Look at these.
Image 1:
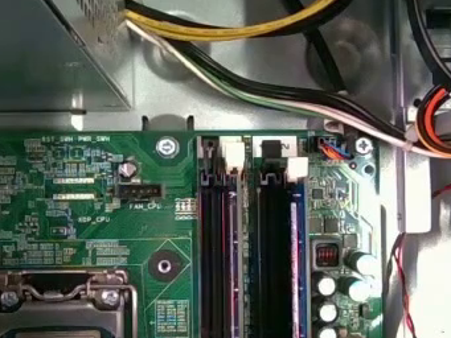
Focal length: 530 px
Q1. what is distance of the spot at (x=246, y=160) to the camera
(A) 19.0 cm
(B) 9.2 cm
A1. A

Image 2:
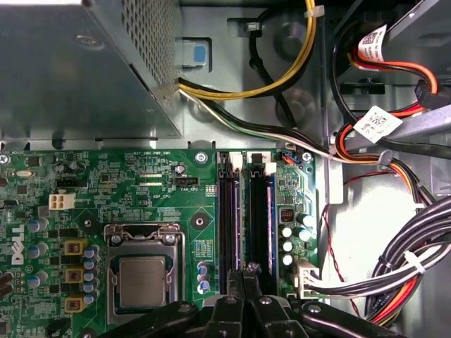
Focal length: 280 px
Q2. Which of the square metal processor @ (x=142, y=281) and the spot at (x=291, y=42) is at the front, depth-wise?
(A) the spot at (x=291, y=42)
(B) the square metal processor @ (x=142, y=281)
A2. B

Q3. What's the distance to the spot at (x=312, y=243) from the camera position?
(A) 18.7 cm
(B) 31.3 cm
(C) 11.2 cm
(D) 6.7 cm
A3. A

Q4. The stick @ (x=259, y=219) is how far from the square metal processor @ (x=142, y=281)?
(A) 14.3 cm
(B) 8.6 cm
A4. B

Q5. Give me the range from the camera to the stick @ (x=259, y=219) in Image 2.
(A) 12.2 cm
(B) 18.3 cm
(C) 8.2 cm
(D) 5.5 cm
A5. B

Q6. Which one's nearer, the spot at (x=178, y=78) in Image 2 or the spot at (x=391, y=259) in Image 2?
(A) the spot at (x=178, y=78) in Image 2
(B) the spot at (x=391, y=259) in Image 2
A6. B

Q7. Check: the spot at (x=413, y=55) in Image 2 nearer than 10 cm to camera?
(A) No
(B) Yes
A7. A

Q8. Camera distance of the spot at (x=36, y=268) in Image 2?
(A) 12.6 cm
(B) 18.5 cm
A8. B

